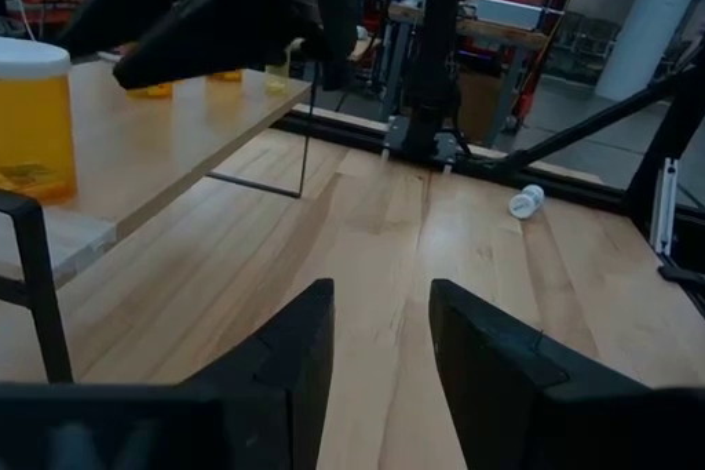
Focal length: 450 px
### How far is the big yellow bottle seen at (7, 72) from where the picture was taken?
around 18.1 centimetres

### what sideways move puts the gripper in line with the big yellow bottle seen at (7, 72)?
left: 15.0 centimetres

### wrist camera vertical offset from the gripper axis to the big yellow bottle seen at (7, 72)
up: 5.3 centimetres

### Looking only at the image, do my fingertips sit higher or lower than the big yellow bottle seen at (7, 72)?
lower

